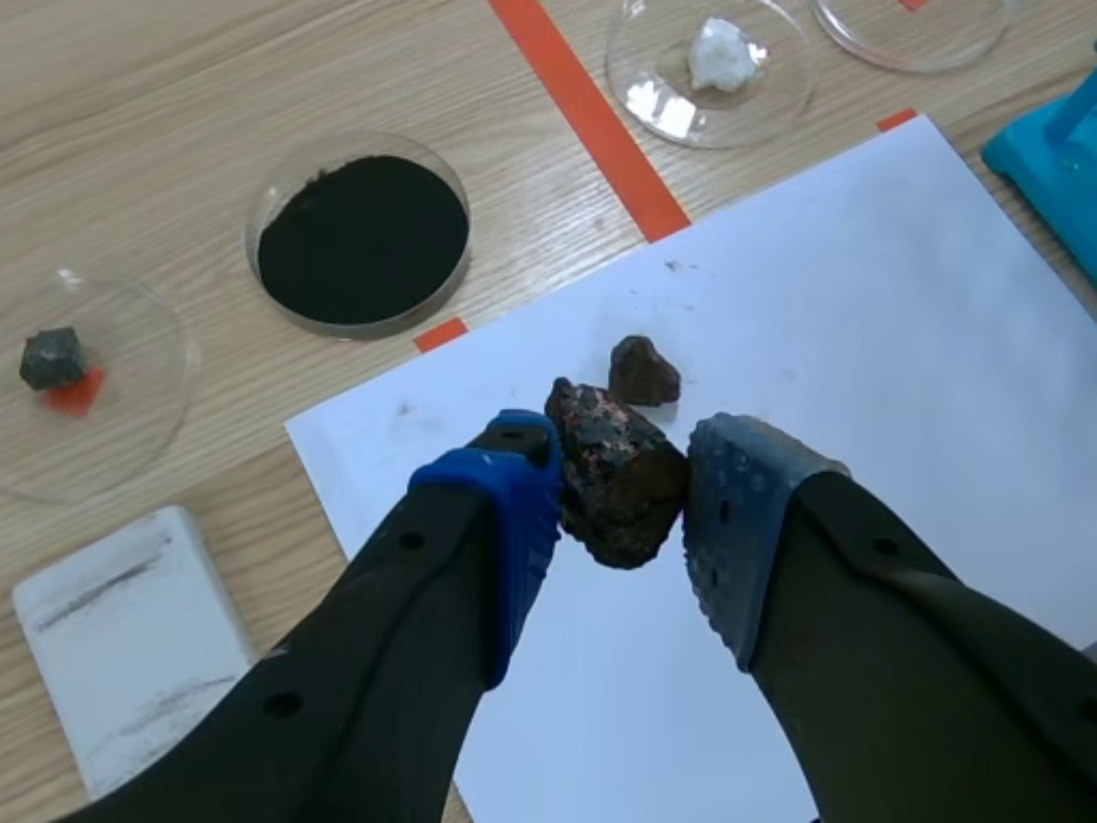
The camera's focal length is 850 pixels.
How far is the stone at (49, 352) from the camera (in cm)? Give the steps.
Actual span: about 2.2 cm
Endpoints: (45, 330), (57, 389)
Span in pixels = sqrt((57 - 45)^2 + (389 - 330)^2) = 60 px
Distance = focal length * actual span / span in pixels = 850 * 2.2 / 60 = 31.2 cm
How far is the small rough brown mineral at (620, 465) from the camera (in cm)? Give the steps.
Actual span: about 2.8 cm
Endpoints: (609, 396), (637, 567)
Span in pixels = sqrt((637 - 609)^2 + (567 - 396)^2) = 173 px
Distance = focal length * actual span / span in pixels = 850 * 2.8 / 173 = 13.8 cm
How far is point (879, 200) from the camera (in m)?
0.343
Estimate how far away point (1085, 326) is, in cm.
32.5
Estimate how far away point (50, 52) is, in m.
0.363
